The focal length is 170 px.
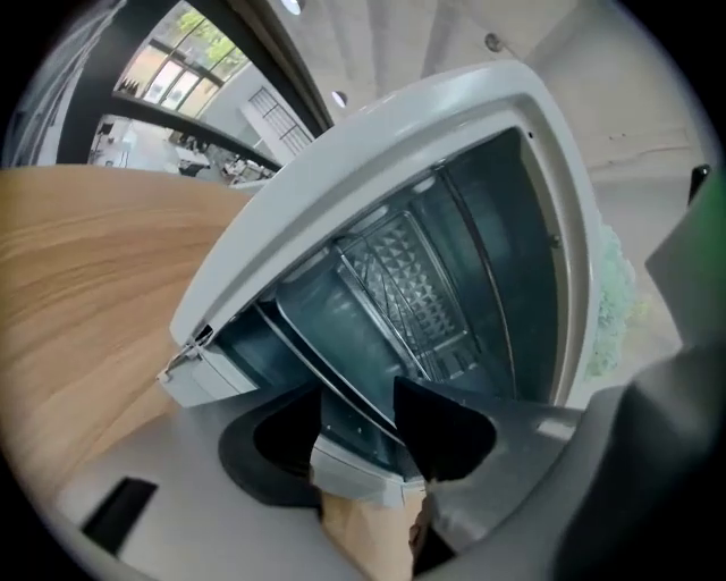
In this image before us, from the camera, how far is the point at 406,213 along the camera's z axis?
0.880ft

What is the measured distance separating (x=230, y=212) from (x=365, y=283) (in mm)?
264

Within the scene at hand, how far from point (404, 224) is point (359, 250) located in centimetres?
9.1

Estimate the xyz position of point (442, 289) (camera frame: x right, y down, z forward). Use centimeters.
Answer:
(15.9, -0.4, 31.4)

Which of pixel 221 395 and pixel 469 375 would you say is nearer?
pixel 221 395

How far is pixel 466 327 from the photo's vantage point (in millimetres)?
332

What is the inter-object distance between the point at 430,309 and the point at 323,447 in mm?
292

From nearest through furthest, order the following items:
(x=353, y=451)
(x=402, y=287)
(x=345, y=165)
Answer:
1. (x=345, y=165)
2. (x=353, y=451)
3. (x=402, y=287)

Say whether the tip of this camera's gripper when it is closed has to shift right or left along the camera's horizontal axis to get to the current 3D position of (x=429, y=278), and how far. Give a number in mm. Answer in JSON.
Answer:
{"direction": "right", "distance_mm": 121}

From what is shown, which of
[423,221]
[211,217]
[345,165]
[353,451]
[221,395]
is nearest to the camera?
[345,165]

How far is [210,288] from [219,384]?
0.077 m

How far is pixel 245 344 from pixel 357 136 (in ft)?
0.503

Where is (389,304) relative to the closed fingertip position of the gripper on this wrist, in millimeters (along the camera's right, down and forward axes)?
(49, -29, 224)

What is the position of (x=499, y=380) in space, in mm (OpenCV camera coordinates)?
(229, 146, 218)

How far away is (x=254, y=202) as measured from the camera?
0.157ft

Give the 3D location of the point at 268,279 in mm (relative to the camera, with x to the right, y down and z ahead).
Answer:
(-38, -5, 66)

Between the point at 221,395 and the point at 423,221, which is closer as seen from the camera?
the point at 221,395

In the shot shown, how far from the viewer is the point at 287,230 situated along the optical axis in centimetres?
5.3

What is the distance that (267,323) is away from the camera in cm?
14.1

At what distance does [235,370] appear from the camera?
10.5 centimetres

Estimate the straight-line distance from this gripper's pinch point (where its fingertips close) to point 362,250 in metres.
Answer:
0.228

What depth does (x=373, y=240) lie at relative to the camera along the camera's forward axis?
0.954 feet

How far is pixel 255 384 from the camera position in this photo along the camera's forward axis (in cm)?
11.3

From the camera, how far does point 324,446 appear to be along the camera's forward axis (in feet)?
0.425

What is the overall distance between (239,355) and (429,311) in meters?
0.321

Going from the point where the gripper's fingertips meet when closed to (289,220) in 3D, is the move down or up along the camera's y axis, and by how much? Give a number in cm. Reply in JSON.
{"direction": "up", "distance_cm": 7.6}

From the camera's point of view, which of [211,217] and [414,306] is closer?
[211,217]
